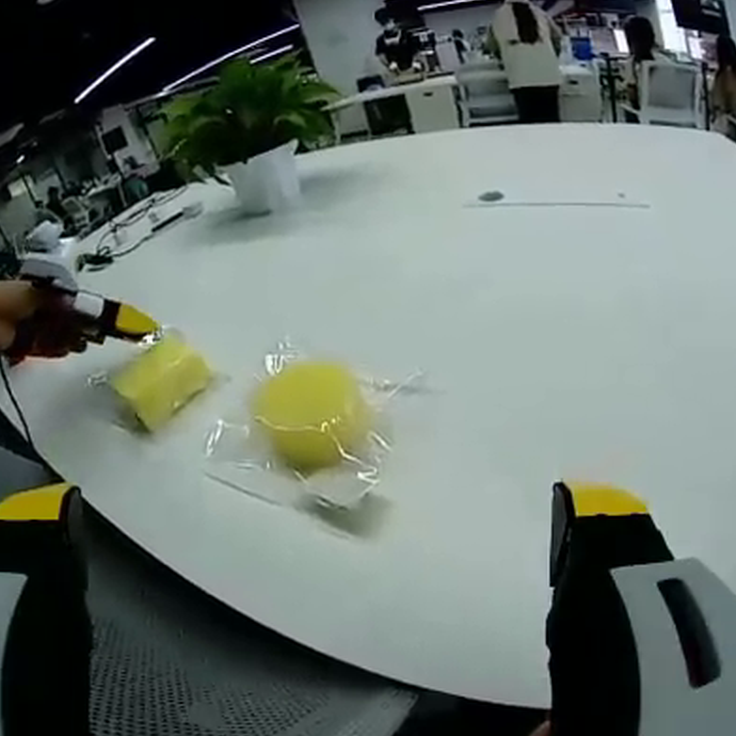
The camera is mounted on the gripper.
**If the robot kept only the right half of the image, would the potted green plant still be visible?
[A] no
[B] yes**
A

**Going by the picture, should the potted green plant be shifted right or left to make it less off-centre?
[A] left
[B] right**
B

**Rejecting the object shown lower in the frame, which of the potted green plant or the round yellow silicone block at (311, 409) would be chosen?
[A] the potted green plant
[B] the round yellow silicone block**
A

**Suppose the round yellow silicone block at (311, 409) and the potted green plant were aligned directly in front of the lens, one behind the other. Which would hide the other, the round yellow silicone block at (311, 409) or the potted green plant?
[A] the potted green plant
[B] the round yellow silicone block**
B

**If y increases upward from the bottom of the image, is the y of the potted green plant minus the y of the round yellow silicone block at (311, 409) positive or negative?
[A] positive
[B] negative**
A

